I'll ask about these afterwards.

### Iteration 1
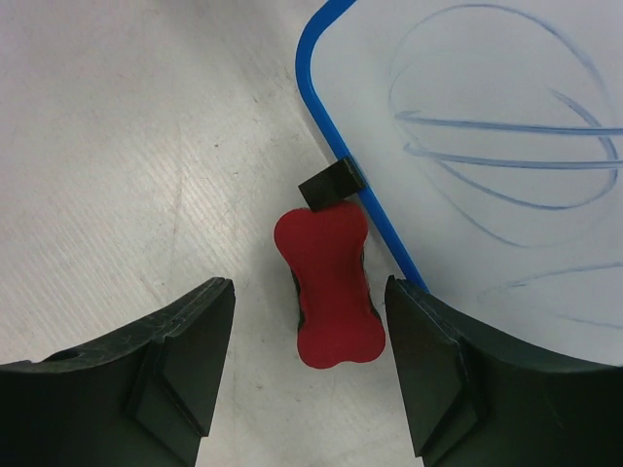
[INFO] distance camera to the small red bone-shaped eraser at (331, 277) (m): 0.162

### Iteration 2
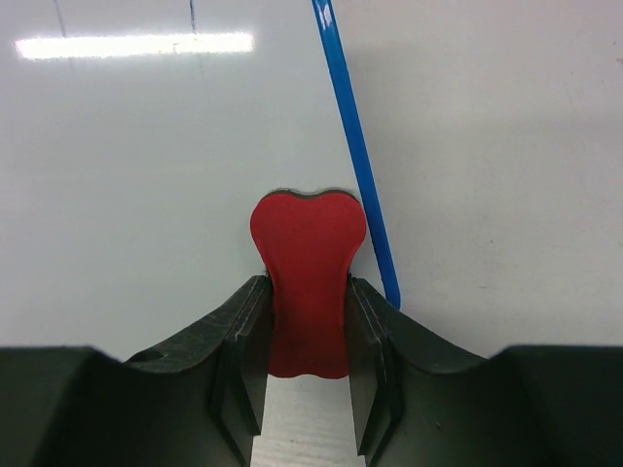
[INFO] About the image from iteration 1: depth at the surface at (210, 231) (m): 0.180

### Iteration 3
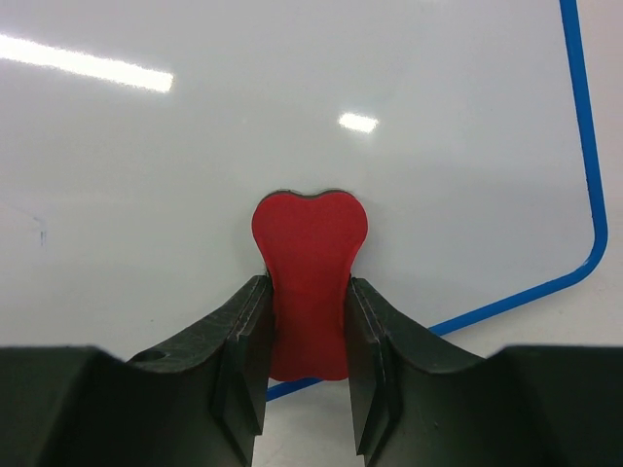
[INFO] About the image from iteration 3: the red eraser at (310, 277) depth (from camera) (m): 0.134
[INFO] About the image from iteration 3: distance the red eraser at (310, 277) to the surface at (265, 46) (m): 0.086
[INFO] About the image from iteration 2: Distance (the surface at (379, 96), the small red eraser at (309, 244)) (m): 0.129
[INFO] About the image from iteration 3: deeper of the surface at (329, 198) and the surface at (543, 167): surface at (543, 167)
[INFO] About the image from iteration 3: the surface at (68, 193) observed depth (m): 0.142
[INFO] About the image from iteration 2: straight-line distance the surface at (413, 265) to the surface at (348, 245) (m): 0.078
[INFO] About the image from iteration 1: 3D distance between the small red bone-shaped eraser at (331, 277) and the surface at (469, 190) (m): 0.066
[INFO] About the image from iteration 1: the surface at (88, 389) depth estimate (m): 0.056
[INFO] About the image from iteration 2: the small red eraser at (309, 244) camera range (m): 0.129
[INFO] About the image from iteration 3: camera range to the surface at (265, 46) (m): 0.141
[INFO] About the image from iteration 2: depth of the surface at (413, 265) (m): 0.196
